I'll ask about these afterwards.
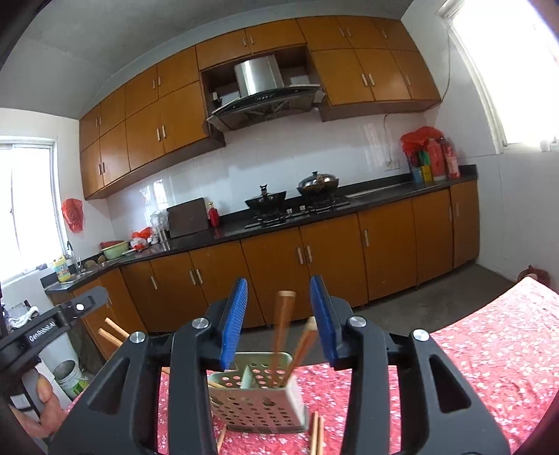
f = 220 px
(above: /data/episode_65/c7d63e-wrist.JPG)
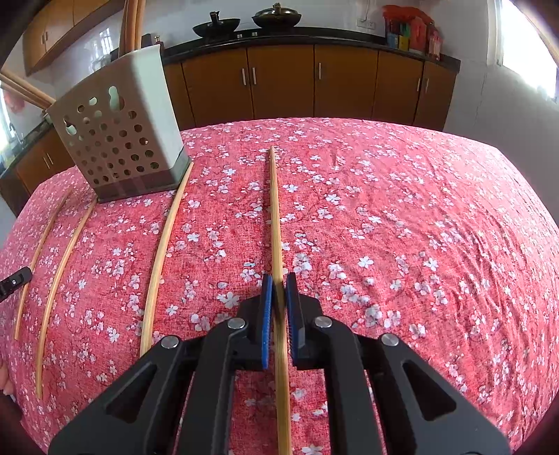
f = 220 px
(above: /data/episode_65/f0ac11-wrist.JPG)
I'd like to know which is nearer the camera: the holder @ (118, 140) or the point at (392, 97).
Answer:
the holder @ (118, 140)
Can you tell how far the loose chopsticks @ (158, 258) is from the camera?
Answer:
0.14 m
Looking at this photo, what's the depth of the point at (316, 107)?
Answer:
1.20 m
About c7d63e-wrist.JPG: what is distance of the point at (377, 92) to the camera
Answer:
1.32 m
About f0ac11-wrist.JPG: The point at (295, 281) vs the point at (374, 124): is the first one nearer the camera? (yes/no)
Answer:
yes
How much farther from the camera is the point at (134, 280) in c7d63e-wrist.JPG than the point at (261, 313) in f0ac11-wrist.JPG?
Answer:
1.39 m
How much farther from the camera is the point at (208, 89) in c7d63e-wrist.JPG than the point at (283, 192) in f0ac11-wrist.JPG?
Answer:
1.32 m
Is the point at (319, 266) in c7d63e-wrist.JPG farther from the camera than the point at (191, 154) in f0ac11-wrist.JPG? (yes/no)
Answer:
yes
